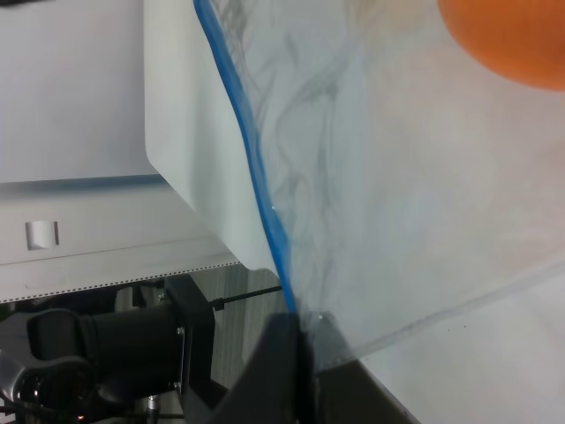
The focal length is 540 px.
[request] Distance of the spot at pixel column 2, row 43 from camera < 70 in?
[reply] yes
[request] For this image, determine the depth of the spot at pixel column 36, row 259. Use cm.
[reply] Close to 118.7 cm.
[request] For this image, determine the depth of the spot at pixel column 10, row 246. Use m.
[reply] Maybe 1.136 m.
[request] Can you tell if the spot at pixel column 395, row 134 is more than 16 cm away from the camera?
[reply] yes
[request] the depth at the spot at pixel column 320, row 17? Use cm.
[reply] 38.1 cm from the camera.
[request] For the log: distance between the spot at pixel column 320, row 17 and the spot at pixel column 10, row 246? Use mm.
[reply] Approximately 986 mm.
